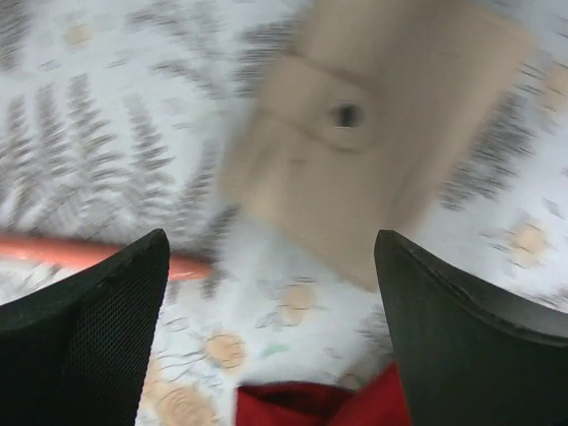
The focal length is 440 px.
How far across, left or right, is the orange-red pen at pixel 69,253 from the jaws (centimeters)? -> Looks like 9.9 centimeters to the left.
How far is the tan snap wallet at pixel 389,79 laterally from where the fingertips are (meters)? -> Looks like 0.041 meters to the right.
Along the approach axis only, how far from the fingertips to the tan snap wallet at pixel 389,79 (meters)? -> Around 0.045 meters forward.
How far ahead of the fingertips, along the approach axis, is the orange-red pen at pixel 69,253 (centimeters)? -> 3.0 centimeters or so.
